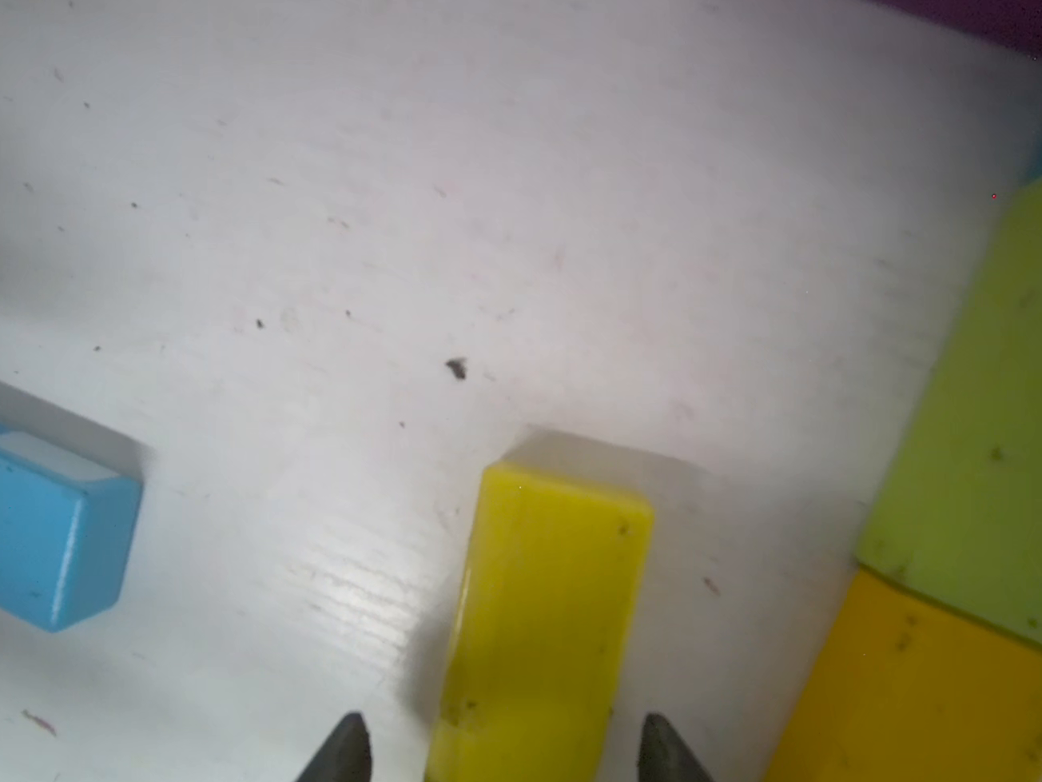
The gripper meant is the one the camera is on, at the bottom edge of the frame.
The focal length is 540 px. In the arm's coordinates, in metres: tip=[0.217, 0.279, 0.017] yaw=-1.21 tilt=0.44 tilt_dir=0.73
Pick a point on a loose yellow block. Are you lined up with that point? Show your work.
Loose yellow block: pixel (543, 625)
Where the gripper would land: (495, 743)
Gap right in the picture ≈ 0.009 m
Gap up in the picture ≈ 0.020 m
Picture right, in the arm's axes = (cos(yaw), sin(yaw)) = (cos(-1.21), sin(-1.21)) = (0.353, -0.936)
Picture up, in the arm's axes = (-sin(yaw), cos(yaw)) = (0.936, 0.353)
Move = gap right · picture right + gap up · picture up = 0.009 · (0.353, -0.936) + 0.020 · (0.936, 0.353) = (0.022, -0.001) m
Goal = tip + move = (0.217, 0.279) + (0.022, -0.001) = (0.239, 0.278) m
Length of the move = √(0.022² + (-0.001)²) = 0.022 m
Lined up (within 0.02 m)? 0.022 ≥ 0.02, so no
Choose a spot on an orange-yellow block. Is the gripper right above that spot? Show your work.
Orange-yellow block: pixel (908, 752)
Where the gripper would land: (495, 743)
Gap right in the picture ≈ 0.065 m
Gap up in the picture ≈ 0.006 m
Picture right, in the arm's axes = (cos(yaw), sin(yaw)) = (cos(-1.21), sin(-1.21)) = (0.353, -0.936)
Picture up, in the arm's axes = (-sin(yaw), cos(yaw)) = (0.936, 0.353)
Move = gap right · picture right + gap up · picture up = 0.065 · (0.353, -0.936) + 0.006 · (0.936, 0.353) = (0.029, -0.059) m
Goal = tip + move = (0.217, 0.279) + (0.029, -0.059) = (0.246, 0.220) m
Length of the move = √(0.029² + (-0.059)²) = 0.066 m
Lined up (within 0.02 m)? 0.066 ≥ 0.02, so no
